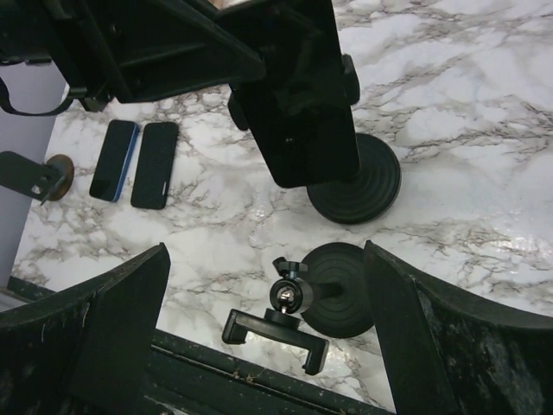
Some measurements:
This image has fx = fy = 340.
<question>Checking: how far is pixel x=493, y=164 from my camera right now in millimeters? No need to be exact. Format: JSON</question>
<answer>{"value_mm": 375}</answer>
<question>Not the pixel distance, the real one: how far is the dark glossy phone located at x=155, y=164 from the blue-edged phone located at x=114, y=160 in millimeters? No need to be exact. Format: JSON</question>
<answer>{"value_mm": 94}</answer>
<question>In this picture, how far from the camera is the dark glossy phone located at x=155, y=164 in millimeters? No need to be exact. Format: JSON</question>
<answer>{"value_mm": 556}</answer>
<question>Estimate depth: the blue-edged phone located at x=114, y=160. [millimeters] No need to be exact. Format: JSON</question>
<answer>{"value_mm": 592}</answer>
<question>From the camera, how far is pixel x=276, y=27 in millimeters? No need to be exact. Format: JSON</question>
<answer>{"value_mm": 187}</answer>
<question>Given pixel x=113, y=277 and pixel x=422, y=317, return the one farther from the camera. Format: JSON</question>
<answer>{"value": "pixel x=113, y=277"}</answer>
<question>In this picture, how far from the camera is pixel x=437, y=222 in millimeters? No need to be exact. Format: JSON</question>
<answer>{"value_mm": 385}</answer>
